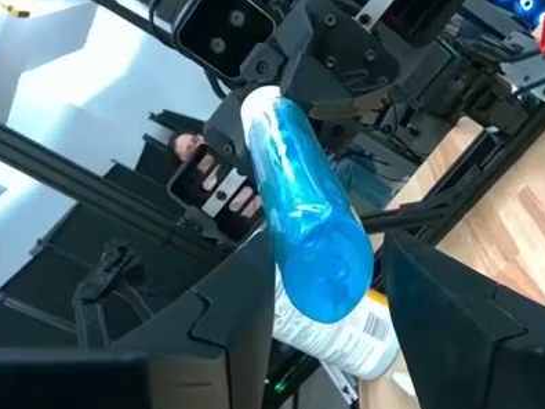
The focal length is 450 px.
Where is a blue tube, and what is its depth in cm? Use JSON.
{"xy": [322, 249], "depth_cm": 10.3}
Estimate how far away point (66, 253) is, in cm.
282.4
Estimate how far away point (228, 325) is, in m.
0.064
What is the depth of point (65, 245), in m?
2.905
